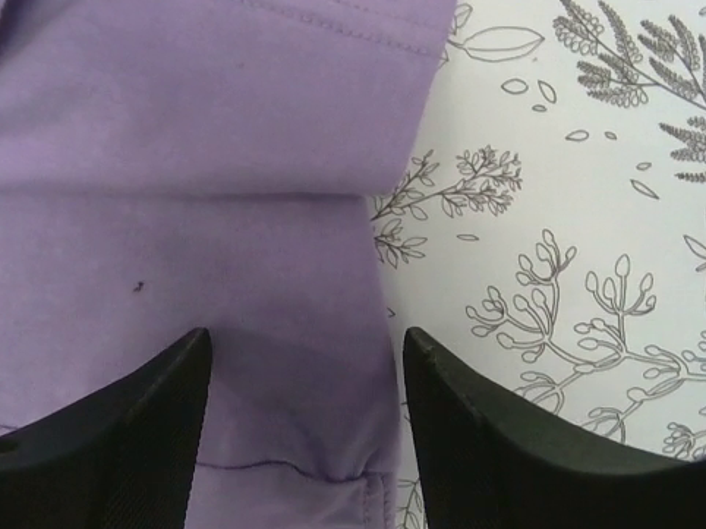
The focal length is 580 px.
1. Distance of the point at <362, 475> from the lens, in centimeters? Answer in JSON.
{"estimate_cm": 15.6}
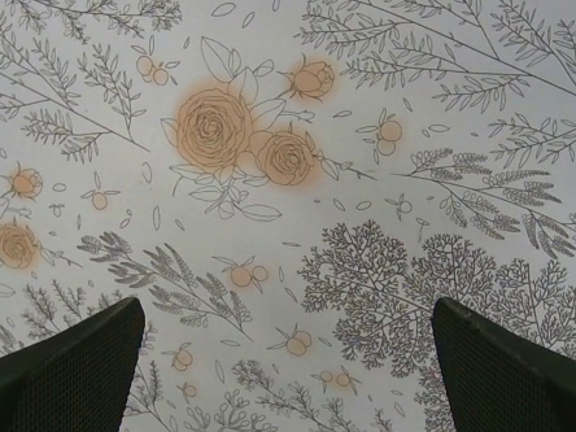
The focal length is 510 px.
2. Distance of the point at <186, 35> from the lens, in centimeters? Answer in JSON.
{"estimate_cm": 25.9}
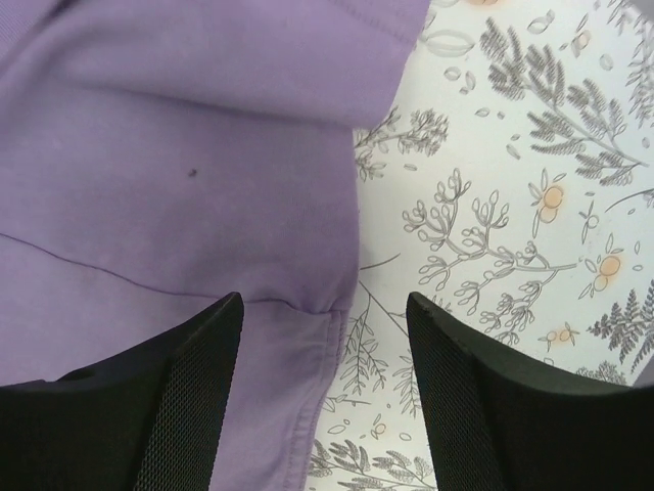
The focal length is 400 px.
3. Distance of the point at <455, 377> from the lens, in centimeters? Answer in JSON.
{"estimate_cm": 9.4}
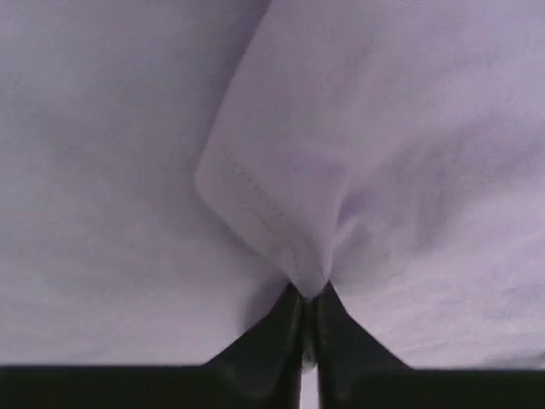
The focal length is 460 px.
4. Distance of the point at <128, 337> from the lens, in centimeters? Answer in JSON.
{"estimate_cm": 16.4}
